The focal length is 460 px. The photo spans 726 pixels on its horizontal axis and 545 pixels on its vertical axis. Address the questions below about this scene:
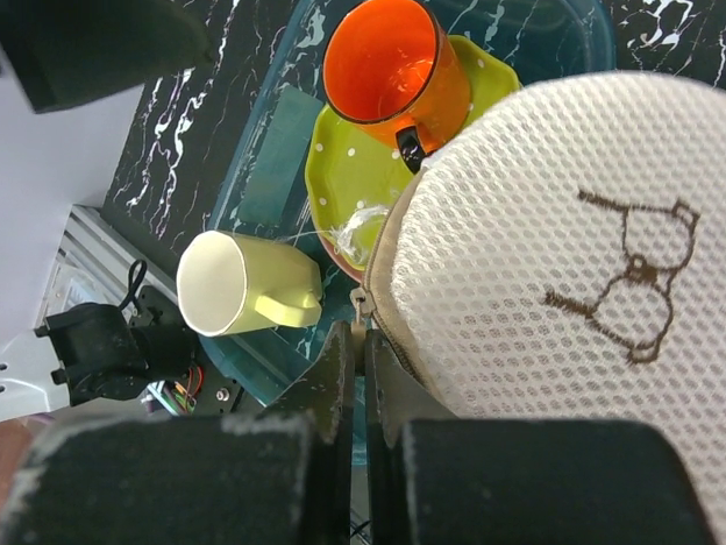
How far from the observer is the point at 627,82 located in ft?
0.430

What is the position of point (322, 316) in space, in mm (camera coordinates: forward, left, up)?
(440, 39, -42)

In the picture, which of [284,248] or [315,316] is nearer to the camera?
[315,316]

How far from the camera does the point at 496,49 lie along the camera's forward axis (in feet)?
1.205

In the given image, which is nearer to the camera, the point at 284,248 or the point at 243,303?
the point at 243,303

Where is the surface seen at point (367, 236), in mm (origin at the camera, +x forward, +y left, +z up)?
(387, -3, 30)

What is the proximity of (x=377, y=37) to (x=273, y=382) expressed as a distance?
0.311 metres

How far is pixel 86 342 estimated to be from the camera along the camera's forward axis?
0.410m

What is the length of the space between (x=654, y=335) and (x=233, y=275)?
31.7 cm

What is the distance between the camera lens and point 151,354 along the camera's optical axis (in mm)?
466

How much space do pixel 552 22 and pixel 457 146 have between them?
0.289 metres

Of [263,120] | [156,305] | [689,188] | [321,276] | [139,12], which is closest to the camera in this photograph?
[689,188]

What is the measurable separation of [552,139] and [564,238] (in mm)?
30

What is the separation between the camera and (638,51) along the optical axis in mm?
318

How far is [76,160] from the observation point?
0.639 meters

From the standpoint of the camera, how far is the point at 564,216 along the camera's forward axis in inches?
4.81

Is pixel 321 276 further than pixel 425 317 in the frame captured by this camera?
Yes

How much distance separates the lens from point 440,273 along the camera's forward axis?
0.125 metres

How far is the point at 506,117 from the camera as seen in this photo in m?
0.134

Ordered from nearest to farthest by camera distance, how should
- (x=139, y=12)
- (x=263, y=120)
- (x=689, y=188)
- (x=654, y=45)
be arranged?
1. (x=689, y=188)
2. (x=139, y=12)
3. (x=654, y=45)
4. (x=263, y=120)

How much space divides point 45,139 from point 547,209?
68.3 cm

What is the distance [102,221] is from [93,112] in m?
0.150

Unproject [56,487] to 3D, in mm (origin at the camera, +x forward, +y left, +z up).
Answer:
(31, 21, -15)
